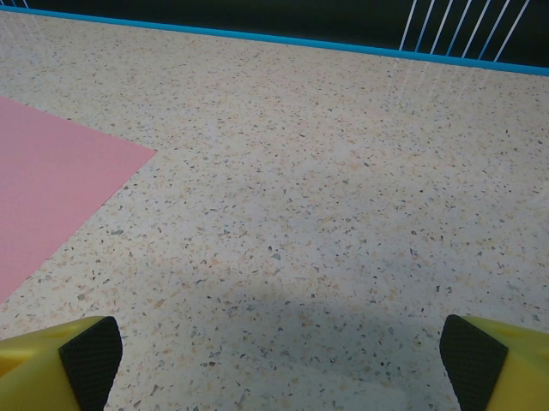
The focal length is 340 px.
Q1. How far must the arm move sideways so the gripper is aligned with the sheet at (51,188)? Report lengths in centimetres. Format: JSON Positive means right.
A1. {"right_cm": -15.9}

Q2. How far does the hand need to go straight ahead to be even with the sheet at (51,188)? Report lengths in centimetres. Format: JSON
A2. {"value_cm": 14.6}

